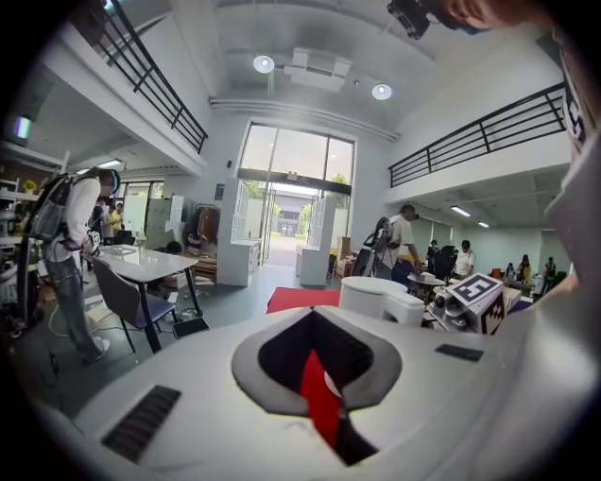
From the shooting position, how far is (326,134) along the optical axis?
12.863 ft

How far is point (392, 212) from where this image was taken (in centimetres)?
420.3

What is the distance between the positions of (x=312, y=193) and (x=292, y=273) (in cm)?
244.0

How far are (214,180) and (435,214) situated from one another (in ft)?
26.234

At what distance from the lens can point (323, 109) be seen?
3288mm

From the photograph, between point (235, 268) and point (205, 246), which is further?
point (205, 246)

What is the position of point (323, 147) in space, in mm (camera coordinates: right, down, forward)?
(714, -2949, 4005)

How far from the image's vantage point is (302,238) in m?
4.351

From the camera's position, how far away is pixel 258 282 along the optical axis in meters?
2.742

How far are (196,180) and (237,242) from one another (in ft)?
8.010

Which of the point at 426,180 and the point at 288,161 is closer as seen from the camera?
the point at 426,180

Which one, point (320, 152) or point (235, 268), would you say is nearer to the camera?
point (235, 268)

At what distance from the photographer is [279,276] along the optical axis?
326.0 centimetres

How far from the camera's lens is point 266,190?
12.734 feet

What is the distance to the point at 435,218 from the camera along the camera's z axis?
175.44 inches

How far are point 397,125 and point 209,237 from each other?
21.812 feet

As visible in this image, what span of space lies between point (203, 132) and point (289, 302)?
15.473 feet

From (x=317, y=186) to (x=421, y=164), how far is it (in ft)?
10.091

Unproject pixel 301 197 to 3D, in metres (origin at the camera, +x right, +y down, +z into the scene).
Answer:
(0.040, -1.333, 4.239)

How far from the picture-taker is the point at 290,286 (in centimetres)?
272.0

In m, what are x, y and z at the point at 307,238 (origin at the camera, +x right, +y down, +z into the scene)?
(0.220, -0.059, 4.370)
